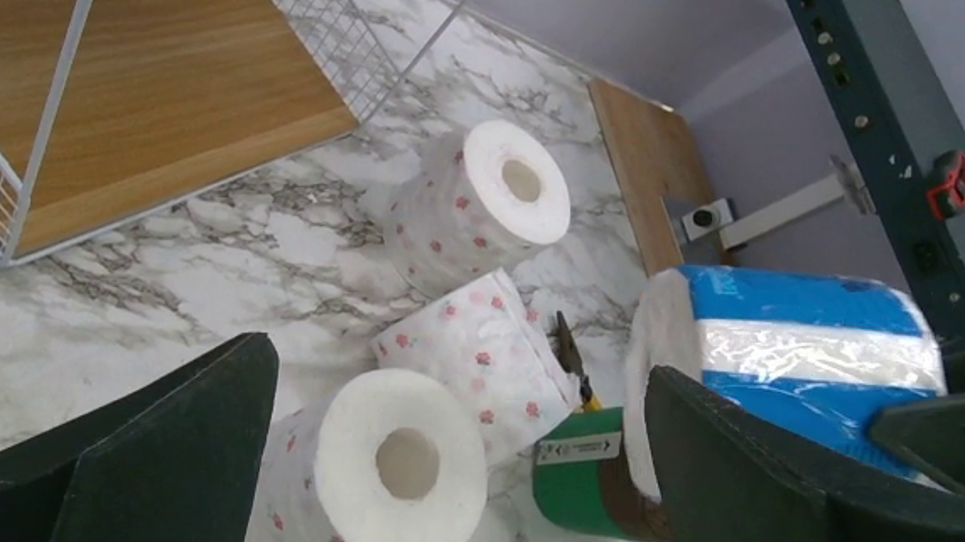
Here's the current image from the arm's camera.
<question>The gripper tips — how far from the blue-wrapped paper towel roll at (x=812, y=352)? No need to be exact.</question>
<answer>Something like 0.17 metres.</answer>
